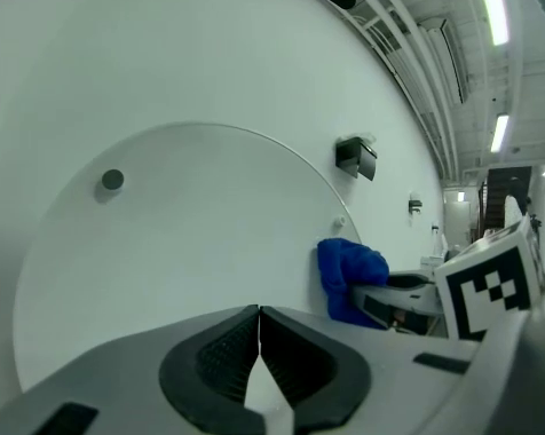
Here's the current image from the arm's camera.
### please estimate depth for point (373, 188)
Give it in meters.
Roughly 0.853 m from the viewpoint.

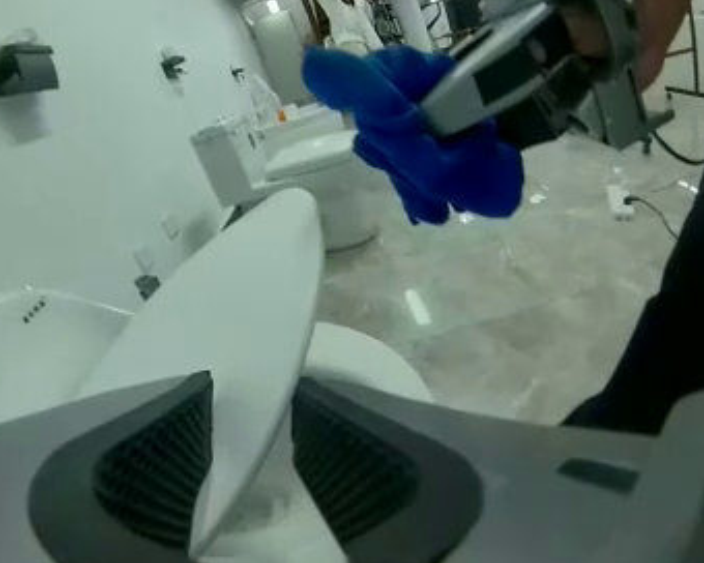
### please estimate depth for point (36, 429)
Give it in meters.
Roughly 0.049 m from the viewpoint.

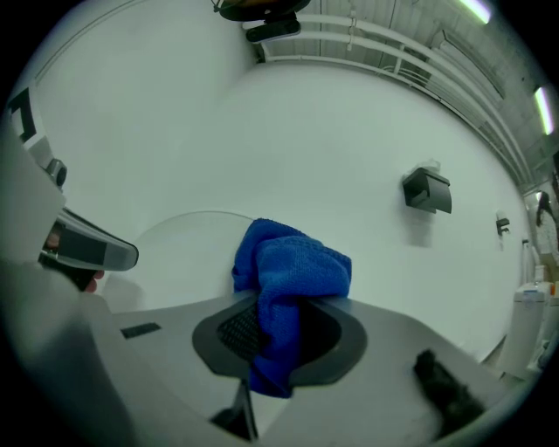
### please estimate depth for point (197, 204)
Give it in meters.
Roughly 0.436 m from the viewpoint.

